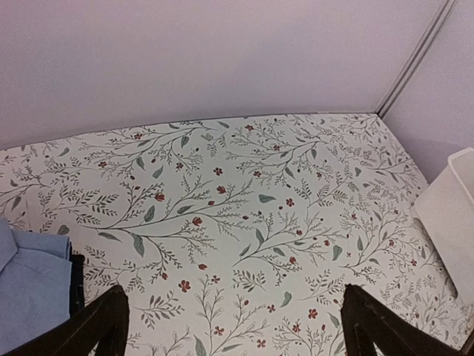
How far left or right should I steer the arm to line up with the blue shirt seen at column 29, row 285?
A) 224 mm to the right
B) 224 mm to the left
B

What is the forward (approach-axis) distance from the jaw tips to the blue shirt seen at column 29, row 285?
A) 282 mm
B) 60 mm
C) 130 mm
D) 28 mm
B

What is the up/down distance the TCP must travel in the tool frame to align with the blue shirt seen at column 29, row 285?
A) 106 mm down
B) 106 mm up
A

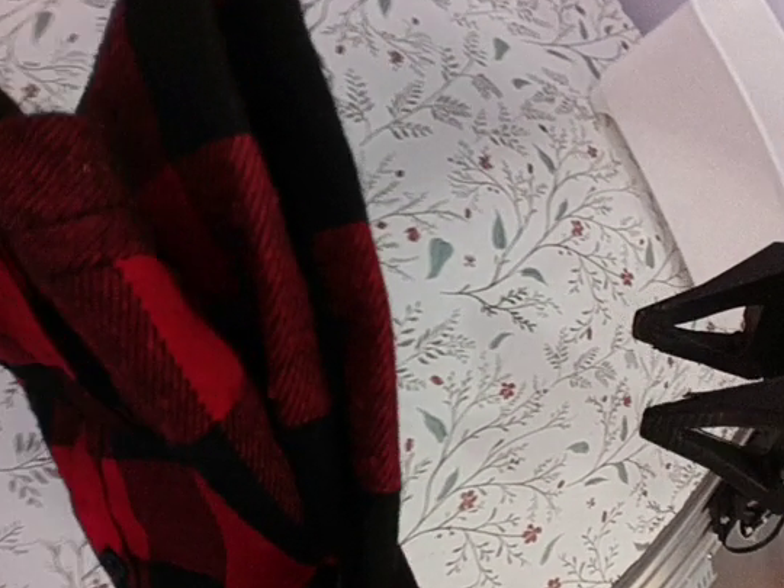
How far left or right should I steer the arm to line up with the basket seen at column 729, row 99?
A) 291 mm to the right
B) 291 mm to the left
A

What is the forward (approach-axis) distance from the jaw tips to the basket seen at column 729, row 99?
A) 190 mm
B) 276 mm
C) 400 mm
B

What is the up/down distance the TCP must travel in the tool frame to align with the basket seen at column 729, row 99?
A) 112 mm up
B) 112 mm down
A

